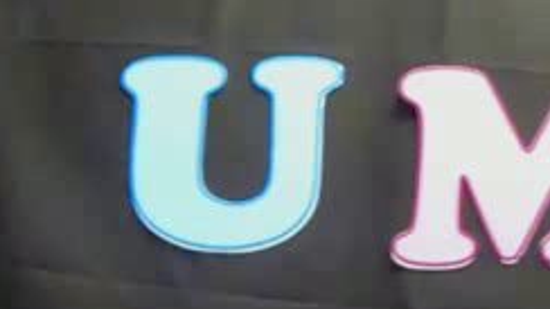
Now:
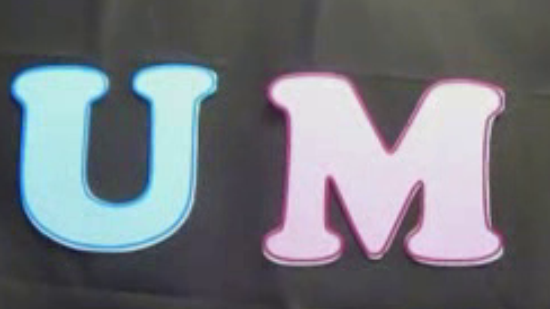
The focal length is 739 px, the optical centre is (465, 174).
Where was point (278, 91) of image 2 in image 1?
[409, 85]
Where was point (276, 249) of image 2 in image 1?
[404, 252]
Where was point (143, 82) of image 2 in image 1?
[263, 74]
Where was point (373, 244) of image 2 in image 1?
[507, 248]
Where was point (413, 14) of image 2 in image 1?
[548, 7]
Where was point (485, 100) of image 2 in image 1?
out of view
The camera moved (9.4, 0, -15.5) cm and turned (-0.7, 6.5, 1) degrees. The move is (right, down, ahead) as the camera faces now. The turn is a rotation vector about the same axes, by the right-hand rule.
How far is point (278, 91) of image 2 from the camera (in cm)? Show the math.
Match in image 1: (409, 85)
Lens distortion: too large to triangulate
Depth by eye: about 102.3 cm
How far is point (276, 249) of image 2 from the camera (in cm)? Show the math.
Match in image 1: (404, 252)
Lens distortion: too large to triangulate
Depth by eye: about 99.2 cm
